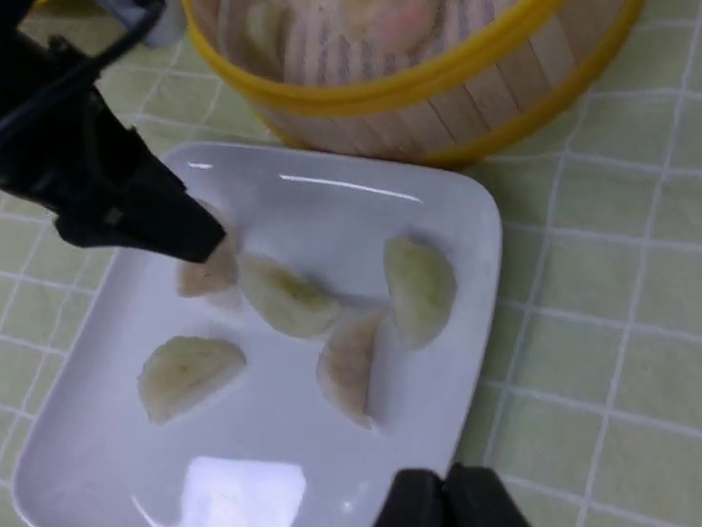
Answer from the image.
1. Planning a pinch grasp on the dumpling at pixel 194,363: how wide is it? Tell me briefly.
About 3.5 cm, judging by the image.
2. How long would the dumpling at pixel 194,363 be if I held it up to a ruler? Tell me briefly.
I make the dumpling at pixel 194,363 about 5.3 cm.
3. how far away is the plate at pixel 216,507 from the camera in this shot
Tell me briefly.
Looks like 43.0 cm.
